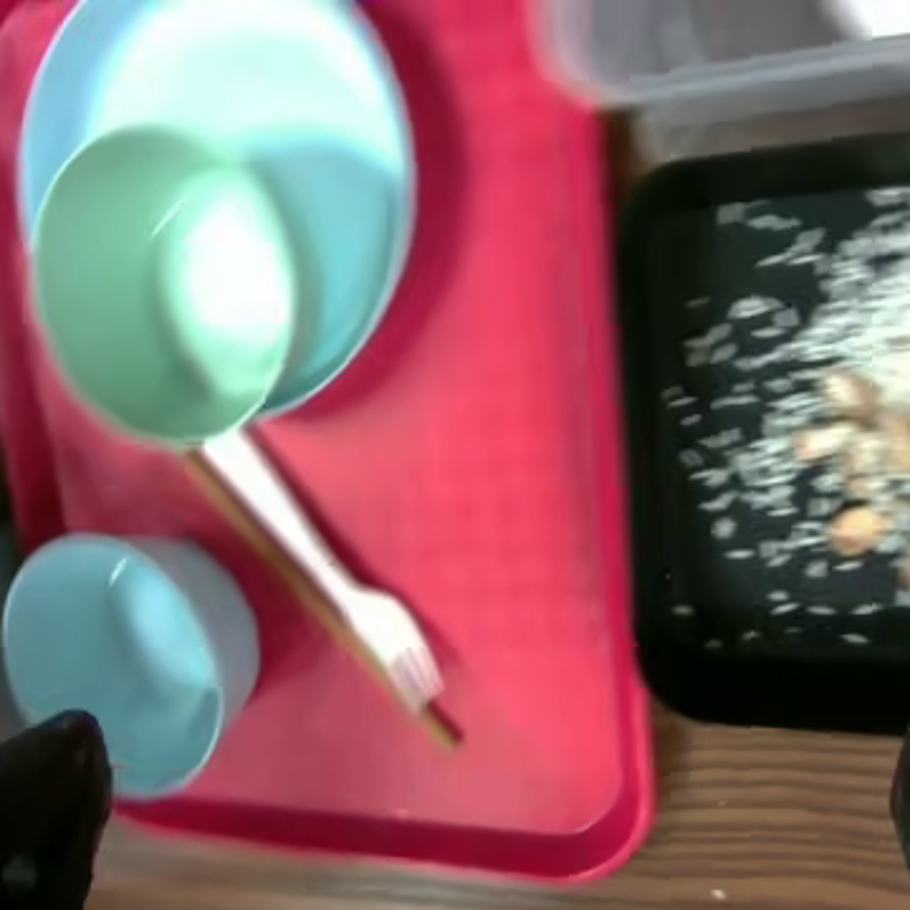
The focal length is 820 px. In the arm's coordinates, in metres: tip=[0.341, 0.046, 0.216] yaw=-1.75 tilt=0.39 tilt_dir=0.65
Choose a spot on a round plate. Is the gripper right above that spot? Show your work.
Round plate: at (264, 74)
Spot straight below the gripper: (676, 450)
Error right in the image ≈ -0.165 m
Error up in the image ≈ 0.143 m
Image right, in the arm's axes = (cos(yaw), sin(yaw)) = (cos(-1.75), sin(-1.75)) = (-0.178, -0.984)
Image up, in the arm's axes = (-sin(yaw), cos(yaw)) = (0.984, -0.178)
Move = error right × image right + error up × image up = -0.165 × (-0.178, -0.984) + 0.143 × (0.984, -0.178) = (0.170, 0.137) m
Target = tip + move = (0.341, 0.046) + (0.170, 0.137) = (0.511, 0.183) m
Length of the move = √(0.170² + 0.137²) = 0.218 m
Lined up (within 0.02 m)? 0.218 ≥ 0.02, so no
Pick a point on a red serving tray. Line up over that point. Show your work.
Red serving tray: at (448, 456)
Spot straight below the gripper: (676, 450)
Error right in the image ≈ -0.091 m
Error up in the image ≈ -0.008 m
Image right, in the arm's axes = (cos(yaw), sin(yaw)) = (cos(-1.75), sin(-1.75)) = (-0.178, -0.984)
Image up, in the arm's axes = (-sin(yaw), cos(yaw)) = (0.984, -0.178)
Move = error right × image right + error up × image up = -0.091 × (-0.178, -0.984) + (-0.008) × (0.984, -0.178) = (0.008, 0.091) m
Target = tip + move = (0.341, 0.046) + (0.008, 0.091) = (0.349, 0.137) m
Length of the move = √(0.008² + 0.091²) = 0.091 m
Lined up to begin with (within 0.02 m)? 0.091 ≥ 0.02, so no
